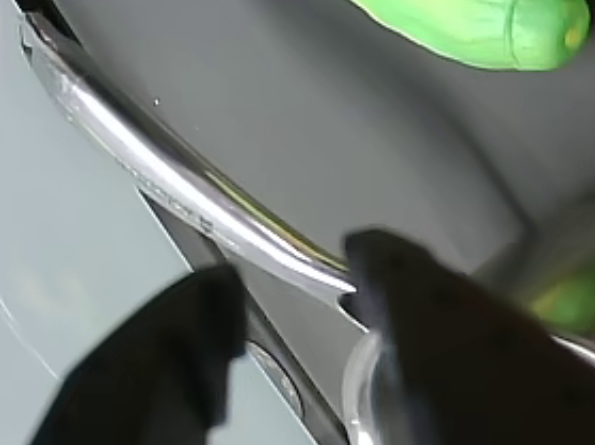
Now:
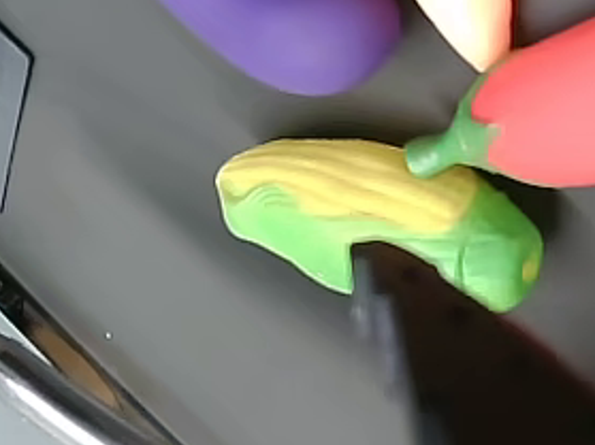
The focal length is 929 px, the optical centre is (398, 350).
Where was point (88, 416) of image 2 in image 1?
[129, 116]
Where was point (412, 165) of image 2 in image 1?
out of view
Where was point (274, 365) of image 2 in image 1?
[311, 137]
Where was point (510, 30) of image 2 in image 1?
out of view
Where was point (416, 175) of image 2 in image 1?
out of view
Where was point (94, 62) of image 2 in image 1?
out of view
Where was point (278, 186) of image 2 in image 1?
out of view
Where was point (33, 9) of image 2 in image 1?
out of view
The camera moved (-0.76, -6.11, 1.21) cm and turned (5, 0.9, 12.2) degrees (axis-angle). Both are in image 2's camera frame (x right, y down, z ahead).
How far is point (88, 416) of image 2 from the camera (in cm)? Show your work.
Same point in image 1: (129, 116)
Lens distortion: too large to triangulate
Depth ≈ 32.4 cm
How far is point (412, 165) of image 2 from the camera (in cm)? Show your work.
Same point in image 1: out of view, so can't triangulate
Depth ≈ 26.4 cm
